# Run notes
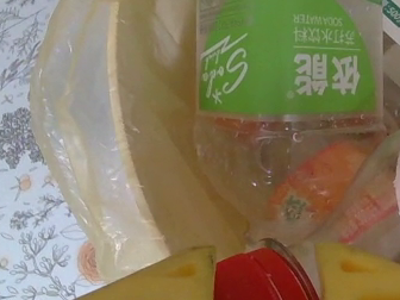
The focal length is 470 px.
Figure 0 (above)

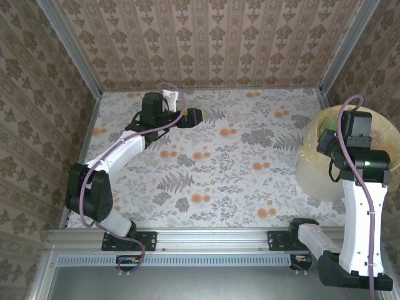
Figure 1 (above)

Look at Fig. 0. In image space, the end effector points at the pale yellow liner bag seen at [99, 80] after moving up.
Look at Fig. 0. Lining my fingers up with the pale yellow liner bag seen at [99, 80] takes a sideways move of 47 millimeters left.
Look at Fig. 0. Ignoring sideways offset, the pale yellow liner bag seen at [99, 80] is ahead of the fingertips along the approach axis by 52 millimeters.
